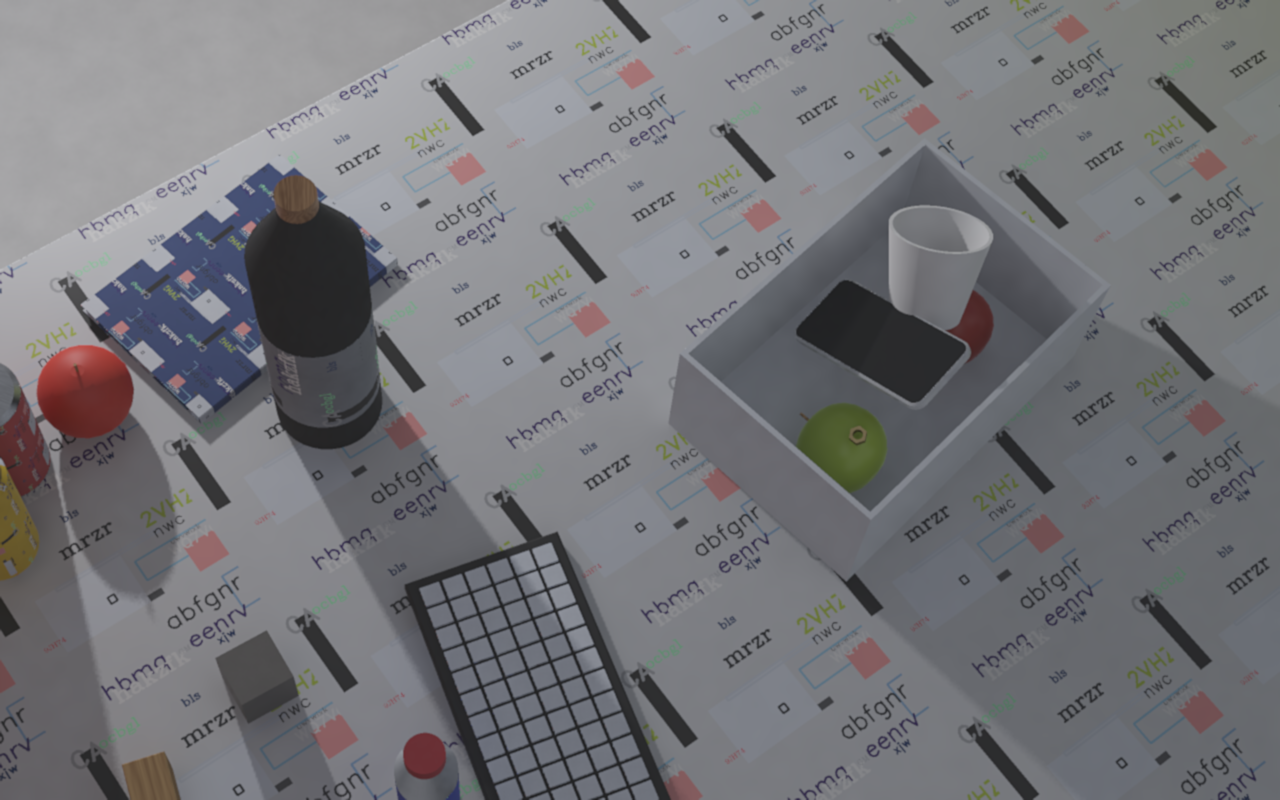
1. Guess how far the bottle @ [315, 317] is from the lens.
A. 4.7 feet
B. 7.3 feet
A.
2. Say how far the phone @ [882, 344] is from the bottle @ [315, 317].
A. 1.5 feet
B. 2.6 feet
A.
3. Q: distance between the spot at pixel [839, 412] and the cup @ [934, 272]?
A. 1.6 feet
B. 0.7 feet
C. 0.4 feet
D. 1.0 feet
C.
4. What's the length of the vector from the spot at pixel [660, 761] to the block @ [257, 676]?
A. 1.0 feet
B. 2.1 feet
A.
5. For the log: distance between the spot at pixel [499, 203] and the spot at pixel [265, 624]?
A. 2.9 feet
B. 2.0 feet
C. 1.4 feet
C.
